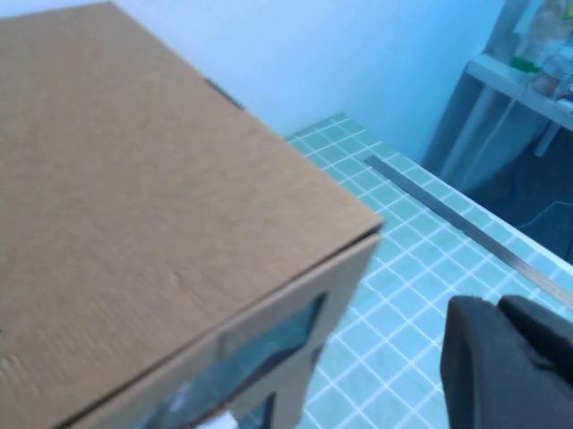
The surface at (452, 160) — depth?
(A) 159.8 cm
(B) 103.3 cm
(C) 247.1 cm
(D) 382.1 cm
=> (A)
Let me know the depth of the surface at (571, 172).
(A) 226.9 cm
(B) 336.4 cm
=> (A)
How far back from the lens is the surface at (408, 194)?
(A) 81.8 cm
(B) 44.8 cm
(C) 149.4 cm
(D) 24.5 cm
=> (A)
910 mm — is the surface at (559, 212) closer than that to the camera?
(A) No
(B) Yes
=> (A)
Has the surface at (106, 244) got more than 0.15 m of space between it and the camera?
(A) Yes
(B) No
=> (A)
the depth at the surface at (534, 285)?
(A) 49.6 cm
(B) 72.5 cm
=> (B)
